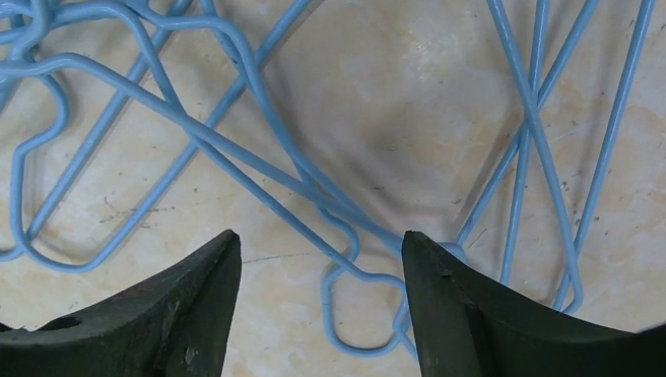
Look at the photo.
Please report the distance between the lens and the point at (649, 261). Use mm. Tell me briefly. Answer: 198 millimeters.
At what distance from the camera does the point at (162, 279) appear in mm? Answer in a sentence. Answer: I'd estimate 100 millimeters.
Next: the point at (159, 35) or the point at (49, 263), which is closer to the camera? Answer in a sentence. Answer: The nearer one is the point at (159, 35).
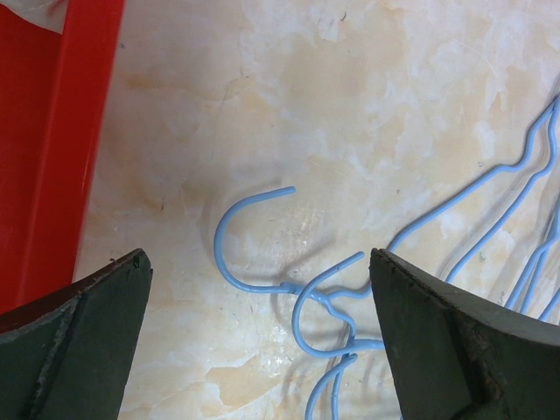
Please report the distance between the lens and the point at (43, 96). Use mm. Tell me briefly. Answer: 163 millimeters.
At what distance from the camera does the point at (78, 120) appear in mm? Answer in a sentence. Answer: I'd estimate 118 millimeters.
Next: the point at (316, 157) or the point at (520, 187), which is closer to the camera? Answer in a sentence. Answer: The nearer one is the point at (316, 157).
